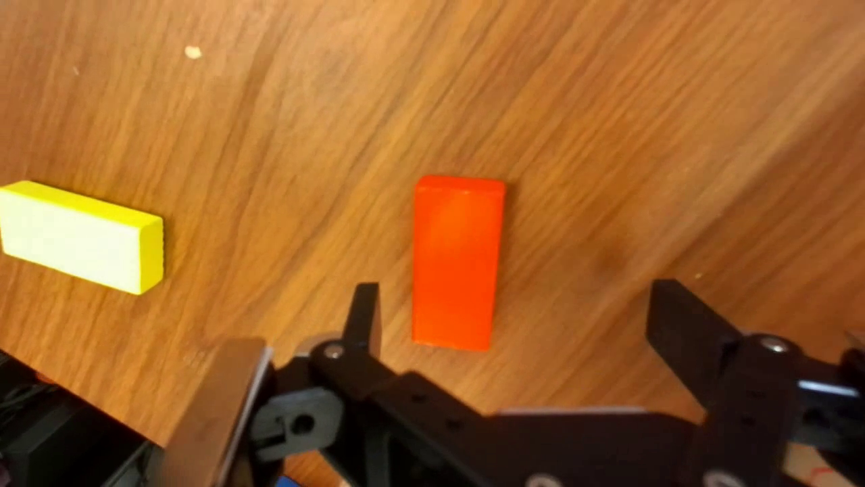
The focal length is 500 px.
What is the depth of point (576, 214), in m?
0.171
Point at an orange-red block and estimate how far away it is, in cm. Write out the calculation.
Location: (457, 201)
Edge pixels: (414, 258), (497, 266)
Apparent size = sqrt((497 - 414)^2 + (266 - 258)^2) = 83 px
Actual size ≈ 2.9 cm
Distance = focal length * actual size / apparent size = 500 * 2.9 / 83 = 17.5 cm
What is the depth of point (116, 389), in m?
0.245
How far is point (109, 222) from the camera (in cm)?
18.7
